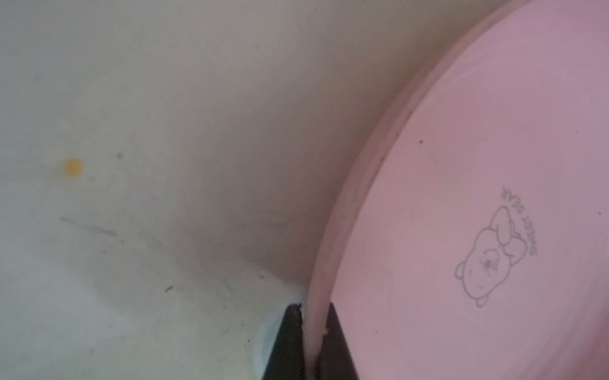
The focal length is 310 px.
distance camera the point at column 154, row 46 Roughly 77 mm from the viewpoint.
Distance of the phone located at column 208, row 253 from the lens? I can't see the phone here.
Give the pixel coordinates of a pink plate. column 522, row 193
